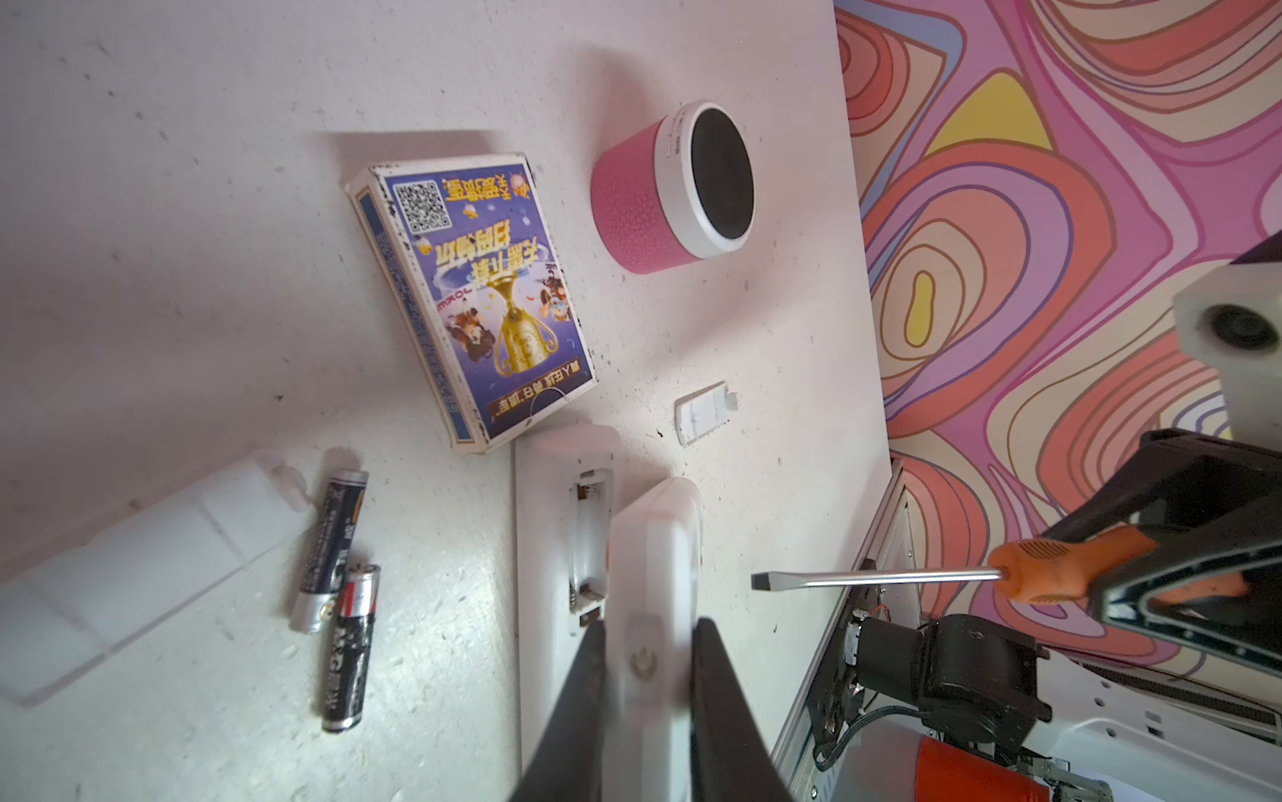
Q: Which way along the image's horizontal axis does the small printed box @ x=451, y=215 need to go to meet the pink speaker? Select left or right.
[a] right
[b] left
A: a
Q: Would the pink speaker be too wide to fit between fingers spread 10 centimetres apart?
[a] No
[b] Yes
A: a
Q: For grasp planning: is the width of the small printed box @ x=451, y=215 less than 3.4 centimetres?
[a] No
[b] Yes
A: a
